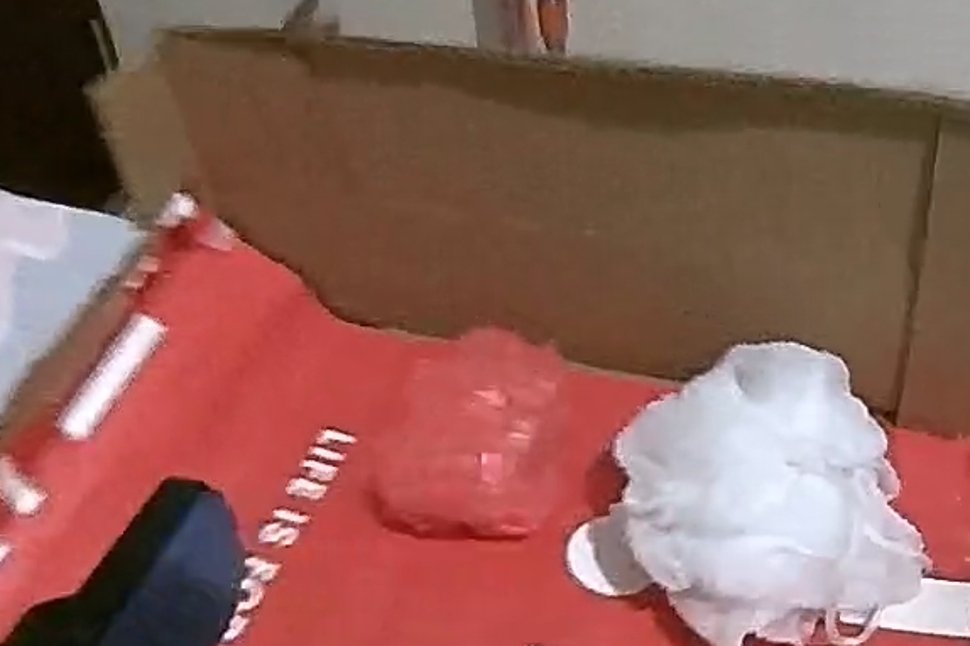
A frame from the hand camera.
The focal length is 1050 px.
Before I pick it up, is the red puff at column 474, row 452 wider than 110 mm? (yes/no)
no

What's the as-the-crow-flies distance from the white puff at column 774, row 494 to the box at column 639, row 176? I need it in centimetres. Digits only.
11.0

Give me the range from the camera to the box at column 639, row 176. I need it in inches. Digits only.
13.1

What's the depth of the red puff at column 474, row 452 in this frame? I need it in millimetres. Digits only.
316

